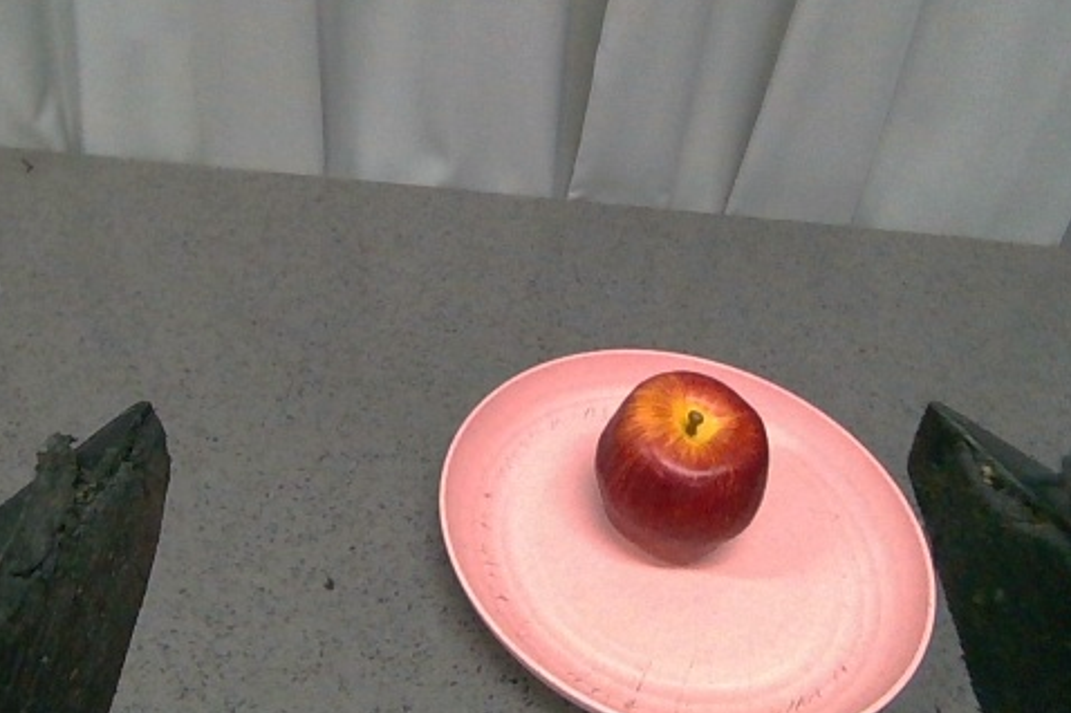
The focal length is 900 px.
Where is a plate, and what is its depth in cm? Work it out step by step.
Pixel: (774, 642)
Edge pixels: (457, 435), (918, 666)
Size in the image = √((918 - 457)² + (666 - 435)²) = 516 px
True size ≈ 22.4 cm
Depth = focal length · true size / size in the image = 900 · 22.4 / 516 = 39.1 cm
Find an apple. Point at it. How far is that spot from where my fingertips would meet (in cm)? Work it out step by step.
Where the fingertips would meet: at (537, 432), depth ≈ 10.2 cm
Apple: at (680, 458), depth ≈ 39.2 cm
Ahead = object depth - fingertip depth = 39.2 - 10.2 = 29.0 cm
Right of the fingertips ≈ 9.2 cm
Down from the fingertips ≈ 6.4 cm
Distance = √(ahead² + right² + down²) = √(29.0² + 9.2² + 6.4²) = 31.1 cm
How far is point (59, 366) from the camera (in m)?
0.536
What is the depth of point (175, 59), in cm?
71.5
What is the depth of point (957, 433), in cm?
9.2
